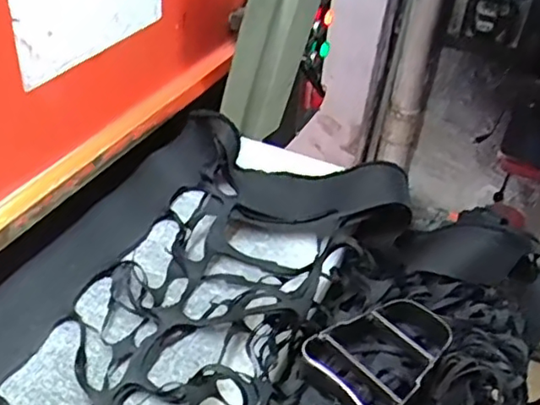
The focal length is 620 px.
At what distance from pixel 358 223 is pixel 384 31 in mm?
1174

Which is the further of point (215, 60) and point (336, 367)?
point (215, 60)

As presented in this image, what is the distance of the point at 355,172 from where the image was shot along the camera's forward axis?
0.76m

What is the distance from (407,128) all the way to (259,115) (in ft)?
3.48

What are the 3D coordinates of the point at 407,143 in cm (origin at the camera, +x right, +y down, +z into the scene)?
(45.6, -19.6, 204.5)

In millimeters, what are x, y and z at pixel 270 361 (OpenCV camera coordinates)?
(0, 146, 566)

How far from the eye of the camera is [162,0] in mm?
744

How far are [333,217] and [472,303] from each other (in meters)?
0.18

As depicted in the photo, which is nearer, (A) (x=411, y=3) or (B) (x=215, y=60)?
(B) (x=215, y=60)

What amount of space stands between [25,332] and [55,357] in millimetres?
44

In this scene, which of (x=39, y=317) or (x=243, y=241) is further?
(x=243, y=241)

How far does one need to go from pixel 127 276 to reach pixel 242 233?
0.512 feet

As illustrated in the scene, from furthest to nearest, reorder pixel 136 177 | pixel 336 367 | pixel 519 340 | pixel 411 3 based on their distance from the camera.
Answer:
pixel 411 3
pixel 136 177
pixel 519 340
pixel 336 367

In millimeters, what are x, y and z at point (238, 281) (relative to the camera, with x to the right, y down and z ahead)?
(-33, 83, 652)

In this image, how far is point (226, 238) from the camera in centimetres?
70.8

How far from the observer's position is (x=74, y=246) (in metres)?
0.71

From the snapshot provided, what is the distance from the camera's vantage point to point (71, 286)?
63.6cm

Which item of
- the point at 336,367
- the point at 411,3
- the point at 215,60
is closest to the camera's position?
the point at 336,367

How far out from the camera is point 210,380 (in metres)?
0.53

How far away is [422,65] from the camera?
1.80m

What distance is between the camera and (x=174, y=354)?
57.6 cm

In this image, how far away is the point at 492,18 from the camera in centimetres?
156.7

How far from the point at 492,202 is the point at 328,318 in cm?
171.8
